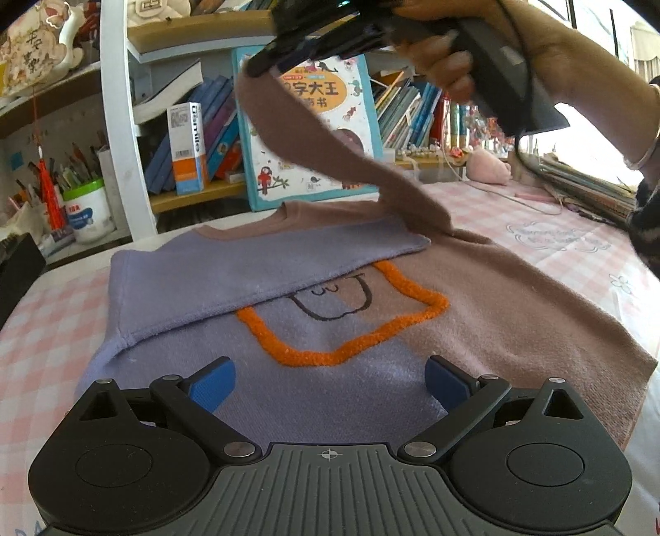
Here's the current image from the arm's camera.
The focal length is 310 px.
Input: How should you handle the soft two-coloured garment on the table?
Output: Pinch a layer of the fabric gently and lift it slowly, so it doesn't snag or bunch up.
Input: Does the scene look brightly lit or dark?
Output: It looks brightly lit, especially towards the upper right.
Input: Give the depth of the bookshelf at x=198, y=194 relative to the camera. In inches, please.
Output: 17 in
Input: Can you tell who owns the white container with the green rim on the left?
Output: No, the photo doesn't show who owns it, so I can't tell.
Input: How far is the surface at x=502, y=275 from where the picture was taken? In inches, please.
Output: 10 in
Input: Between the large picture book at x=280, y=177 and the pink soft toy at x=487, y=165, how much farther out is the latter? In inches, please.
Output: 4 in
